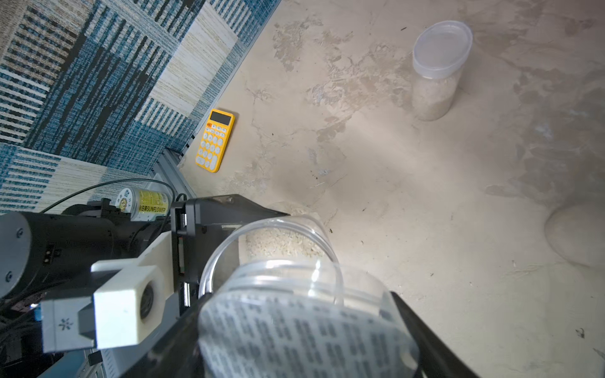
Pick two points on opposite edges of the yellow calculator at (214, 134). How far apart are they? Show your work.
Physical size ≈ 13.9 cm
Edge pixels: (204, 168), (222, 111)
Size in pixels = √((222 − 204)² + (168 − 111)²) = 60 px
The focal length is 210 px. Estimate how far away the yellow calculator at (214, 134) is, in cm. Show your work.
Depth = focal length × physical size / size in pixels = 210 × 13.9 / 60 = 48.6 cm
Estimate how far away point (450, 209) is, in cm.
30.0
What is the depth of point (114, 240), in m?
0.199
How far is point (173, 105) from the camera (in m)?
0.581
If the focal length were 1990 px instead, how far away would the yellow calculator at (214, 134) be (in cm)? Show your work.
Depth = focal length × physical size / size in pixels = 1990 × 13.9 / 60 = 461.0 cm
